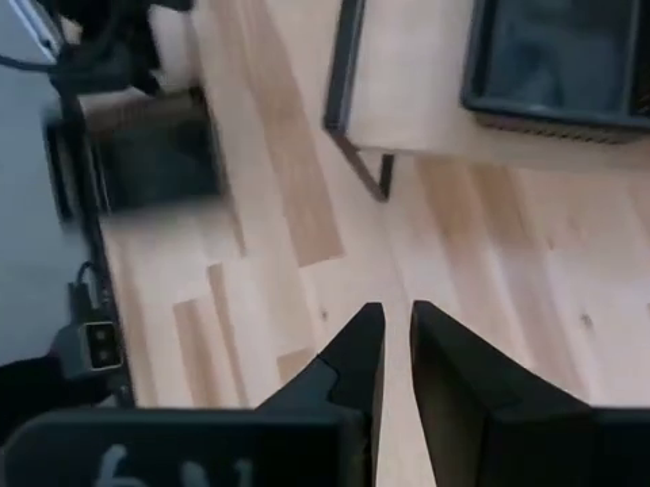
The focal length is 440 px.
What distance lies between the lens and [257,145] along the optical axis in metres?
0.455

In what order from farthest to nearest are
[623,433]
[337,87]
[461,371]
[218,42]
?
[218,42] > [337,87] > [461,371] > [623,433]

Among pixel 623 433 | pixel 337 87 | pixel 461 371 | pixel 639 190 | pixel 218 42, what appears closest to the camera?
pixel 623 433

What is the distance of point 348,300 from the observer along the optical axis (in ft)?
1.363

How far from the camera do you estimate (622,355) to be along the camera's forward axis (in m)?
0.364

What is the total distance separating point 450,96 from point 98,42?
10.73 inches

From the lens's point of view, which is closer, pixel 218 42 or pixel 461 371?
pixel 461 371

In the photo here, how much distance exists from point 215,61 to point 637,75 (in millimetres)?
397

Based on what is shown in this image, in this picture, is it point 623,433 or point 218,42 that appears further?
point 218,42

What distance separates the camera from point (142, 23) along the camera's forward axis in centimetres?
39.2

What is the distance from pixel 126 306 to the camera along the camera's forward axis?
17.91 inches

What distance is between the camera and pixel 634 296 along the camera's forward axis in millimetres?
369

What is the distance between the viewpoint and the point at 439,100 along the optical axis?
0.275 m

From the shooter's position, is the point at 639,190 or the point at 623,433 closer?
the point at 623,433

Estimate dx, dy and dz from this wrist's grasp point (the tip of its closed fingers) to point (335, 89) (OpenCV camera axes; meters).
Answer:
(-0.011, -0.107, 0.142)

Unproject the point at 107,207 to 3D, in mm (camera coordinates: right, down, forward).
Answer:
(-229, -38, 475)

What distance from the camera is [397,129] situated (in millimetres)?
277

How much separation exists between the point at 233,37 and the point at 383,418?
422 mm

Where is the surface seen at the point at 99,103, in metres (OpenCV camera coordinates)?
(-0.248, -0.155, 0.495)

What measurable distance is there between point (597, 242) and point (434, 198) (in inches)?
6.05

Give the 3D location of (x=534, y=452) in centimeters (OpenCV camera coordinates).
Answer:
(2.3, 2.3, 4.7)

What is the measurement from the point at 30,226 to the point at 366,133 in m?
0.407

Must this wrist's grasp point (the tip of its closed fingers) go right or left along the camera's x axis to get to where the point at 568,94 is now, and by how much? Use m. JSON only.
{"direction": "right", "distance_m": 0.114}

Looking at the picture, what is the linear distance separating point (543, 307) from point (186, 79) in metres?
0.432

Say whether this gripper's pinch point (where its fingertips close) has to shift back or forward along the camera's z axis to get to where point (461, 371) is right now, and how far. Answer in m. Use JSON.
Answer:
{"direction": "back", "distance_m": 0.040}

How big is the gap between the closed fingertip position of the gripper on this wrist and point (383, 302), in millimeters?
306

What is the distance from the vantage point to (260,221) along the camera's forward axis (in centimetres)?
44.2
